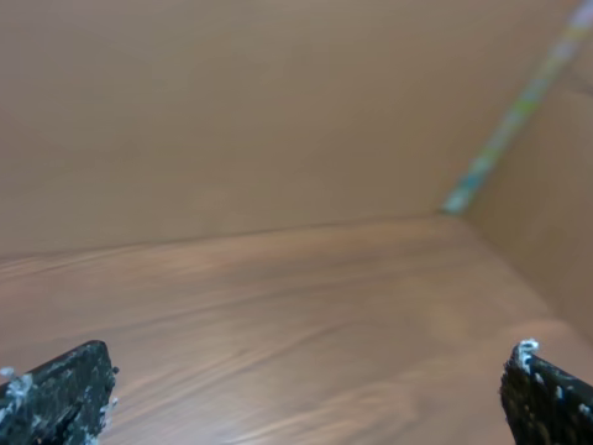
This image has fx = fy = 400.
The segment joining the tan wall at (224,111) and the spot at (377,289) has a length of 46.3 centimetres.
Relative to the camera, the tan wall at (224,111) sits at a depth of 64.0 centimetres.
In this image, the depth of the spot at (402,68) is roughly 73.5 centimetres.
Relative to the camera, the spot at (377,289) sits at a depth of 82.8 centimetres.
